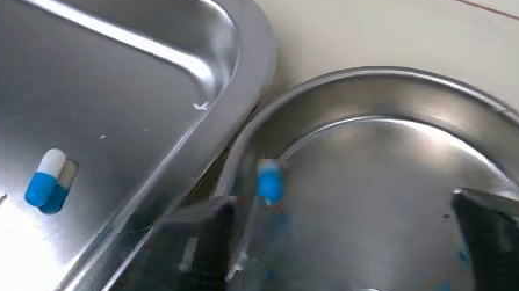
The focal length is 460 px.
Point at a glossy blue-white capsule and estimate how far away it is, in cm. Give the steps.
Pixel: (42, 183)
Opposite edges: (32, 204), (59, 150)
Size in pixels = √((59 − 32)² + (204 − 150)²) = 60 px
True size ≈ 2.2 cm
Distance = focal length × true size / size in pixels = 460 × 2.2 / 60 = 16.9 cm
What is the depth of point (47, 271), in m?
0.143
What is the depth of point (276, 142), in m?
0.151
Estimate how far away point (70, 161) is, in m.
0.165
